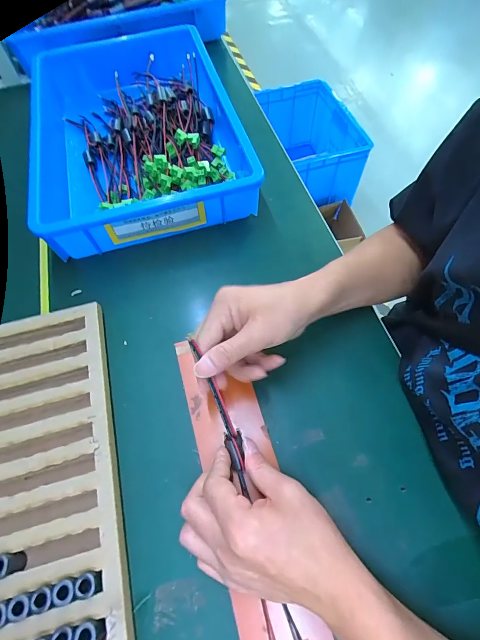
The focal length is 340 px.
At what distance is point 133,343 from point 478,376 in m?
0.347

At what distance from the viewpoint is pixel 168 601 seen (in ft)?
0.952

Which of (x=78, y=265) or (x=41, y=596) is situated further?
(x=78, y=265)

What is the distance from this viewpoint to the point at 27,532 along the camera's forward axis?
0.978 ft

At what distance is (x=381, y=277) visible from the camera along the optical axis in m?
0.368

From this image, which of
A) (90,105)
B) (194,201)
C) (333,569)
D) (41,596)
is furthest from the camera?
(90,105)

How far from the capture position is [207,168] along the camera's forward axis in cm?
48.0

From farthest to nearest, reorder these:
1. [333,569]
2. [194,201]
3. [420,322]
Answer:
[194,201]
[420,322]
[333,569]

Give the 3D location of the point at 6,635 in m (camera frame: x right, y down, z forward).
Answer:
(-0.183, 0.247, 0.262)

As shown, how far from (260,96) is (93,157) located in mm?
771

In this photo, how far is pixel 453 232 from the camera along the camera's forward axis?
273 mm

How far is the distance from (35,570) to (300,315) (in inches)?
12.47

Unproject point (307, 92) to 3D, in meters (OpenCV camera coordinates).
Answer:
(0.222, -0.747, 1.102)

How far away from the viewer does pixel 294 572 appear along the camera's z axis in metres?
0.239

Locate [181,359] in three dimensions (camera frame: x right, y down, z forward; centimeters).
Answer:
(-6.8, 4.6, 38.8)

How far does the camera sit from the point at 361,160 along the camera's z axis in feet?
3.161

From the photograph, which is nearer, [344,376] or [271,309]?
[271,309]

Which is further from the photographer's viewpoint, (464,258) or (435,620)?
(435,620)

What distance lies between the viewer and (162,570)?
0.301 m

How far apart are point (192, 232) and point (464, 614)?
1.592 ft

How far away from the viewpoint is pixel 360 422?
355 millimetres

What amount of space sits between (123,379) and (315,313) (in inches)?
8.95

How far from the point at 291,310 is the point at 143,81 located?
55.8cm
